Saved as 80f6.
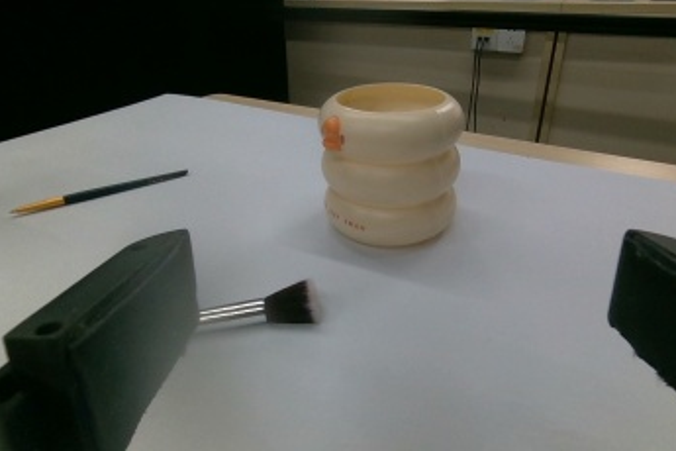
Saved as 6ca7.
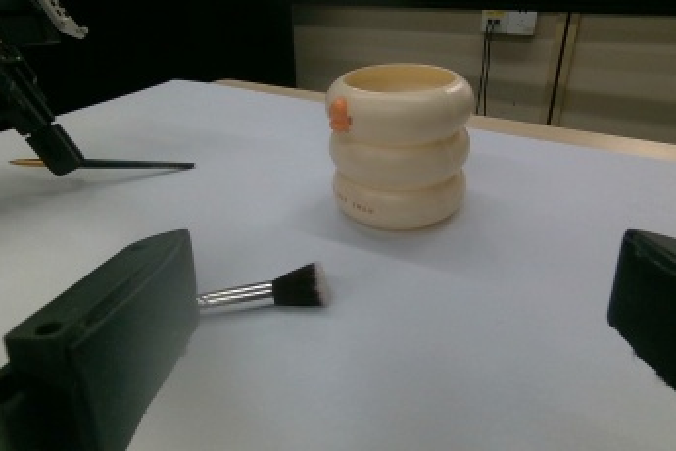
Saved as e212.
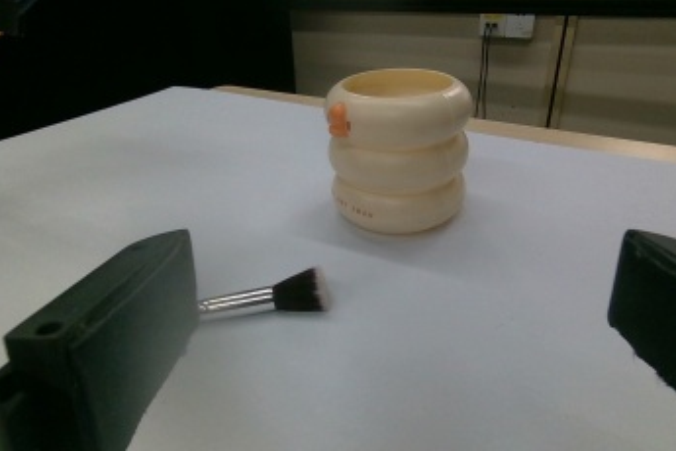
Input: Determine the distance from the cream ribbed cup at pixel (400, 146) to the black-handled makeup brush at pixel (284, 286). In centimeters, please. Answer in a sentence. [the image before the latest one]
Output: distance from the cream ribbed cup at pixel (400, 146) to the black-handled makeup brush at pixel (284, 286) is roughly 11.1 centimetres
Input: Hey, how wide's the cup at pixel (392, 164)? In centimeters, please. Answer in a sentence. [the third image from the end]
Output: The real-world width of the cup at pixel (392, 164) is close to 9.5 centimetres.
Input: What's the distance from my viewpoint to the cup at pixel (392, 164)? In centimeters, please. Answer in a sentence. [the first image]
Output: The estimated depth of the cup at pixel (392, 164) from the camera is 27.1 centimetres.
